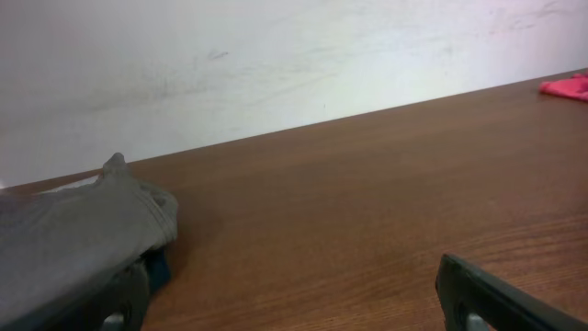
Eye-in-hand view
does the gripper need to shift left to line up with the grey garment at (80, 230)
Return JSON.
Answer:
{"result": true}
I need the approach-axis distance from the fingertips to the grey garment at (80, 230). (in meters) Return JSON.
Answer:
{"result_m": 0.17}
